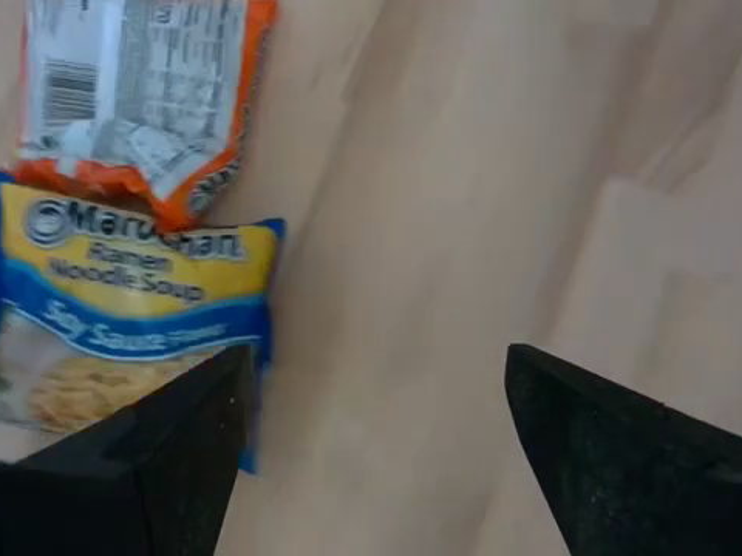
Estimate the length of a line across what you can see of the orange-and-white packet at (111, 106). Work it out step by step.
Physical size ~ 10.0 cm
Opposite edges: (24, 99), (248, 117)
Size in pixels = sqrt((248 - 24)**2 + (117 - 99)**2) = 225 px
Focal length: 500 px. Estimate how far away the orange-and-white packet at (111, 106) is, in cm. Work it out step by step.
Depth = focal length * physical size / size in pixels = 500 * 10.0 / 225 = 22.2 cm
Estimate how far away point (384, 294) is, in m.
0.256
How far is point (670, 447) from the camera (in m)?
0.062
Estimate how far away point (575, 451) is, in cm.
8.0
